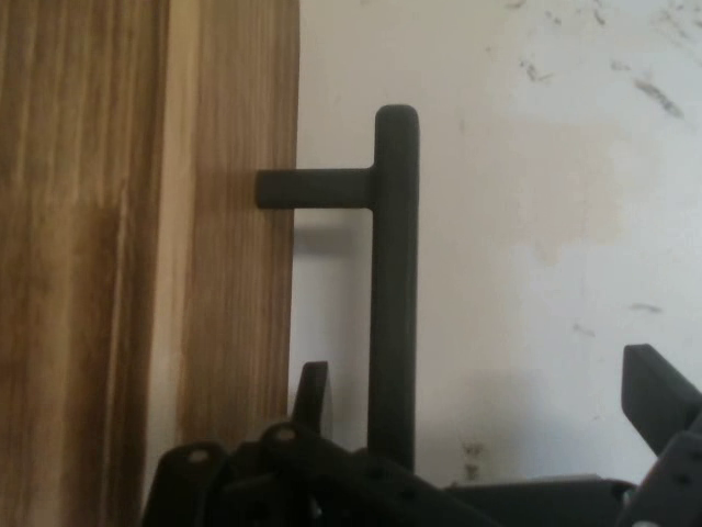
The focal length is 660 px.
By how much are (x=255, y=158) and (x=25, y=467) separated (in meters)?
0.116

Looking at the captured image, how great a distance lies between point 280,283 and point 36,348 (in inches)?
4.51

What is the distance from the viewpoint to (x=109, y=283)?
0.159m

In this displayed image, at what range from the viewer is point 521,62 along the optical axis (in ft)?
0.920

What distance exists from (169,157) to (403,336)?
0.289 feet

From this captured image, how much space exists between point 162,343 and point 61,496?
0.041 meters

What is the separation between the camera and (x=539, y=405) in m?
0.265

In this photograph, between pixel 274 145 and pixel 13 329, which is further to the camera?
pixel 274 145

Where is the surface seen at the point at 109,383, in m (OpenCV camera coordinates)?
(-0.057, 0.029, 0.157)

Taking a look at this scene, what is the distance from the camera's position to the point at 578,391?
26.3 centimetres

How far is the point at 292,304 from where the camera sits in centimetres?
28.5

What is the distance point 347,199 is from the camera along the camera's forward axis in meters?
0.222

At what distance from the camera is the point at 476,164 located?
279 millimetres

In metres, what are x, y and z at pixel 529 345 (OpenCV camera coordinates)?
(0.071, 0.033, 0.268)

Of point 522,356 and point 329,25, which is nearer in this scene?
point 522,356

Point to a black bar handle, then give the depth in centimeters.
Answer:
[394, 286], 20.8 centimeters

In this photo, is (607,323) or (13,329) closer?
(13,329)

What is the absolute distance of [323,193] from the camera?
0.223 m
